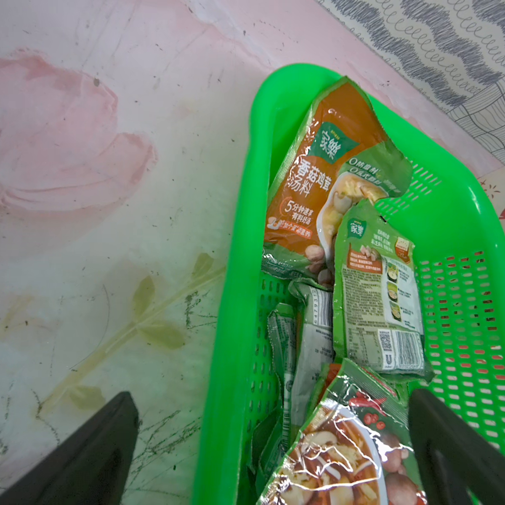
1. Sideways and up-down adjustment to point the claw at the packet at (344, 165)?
right by 0.061 m, up by 0.036 m
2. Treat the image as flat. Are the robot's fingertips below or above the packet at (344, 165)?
below
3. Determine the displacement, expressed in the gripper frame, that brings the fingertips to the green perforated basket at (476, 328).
right by 0.182 m, down by 0.088 m, forward by 0.132 m
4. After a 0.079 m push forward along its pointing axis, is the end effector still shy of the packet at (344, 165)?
yes
